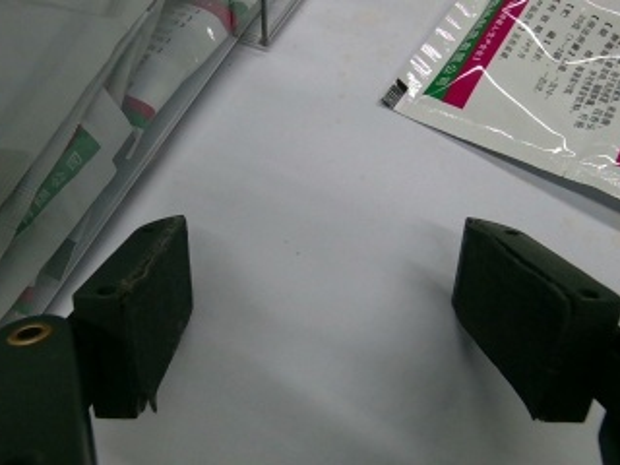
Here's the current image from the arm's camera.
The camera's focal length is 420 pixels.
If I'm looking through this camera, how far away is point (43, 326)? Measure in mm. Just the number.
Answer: 61
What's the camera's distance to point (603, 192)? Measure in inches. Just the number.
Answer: 5.0
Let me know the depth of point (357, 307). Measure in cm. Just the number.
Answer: 10.6
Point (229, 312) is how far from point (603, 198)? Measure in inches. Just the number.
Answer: 4.4
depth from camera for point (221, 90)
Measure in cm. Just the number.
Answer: 13.9
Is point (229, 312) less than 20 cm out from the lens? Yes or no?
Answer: yes
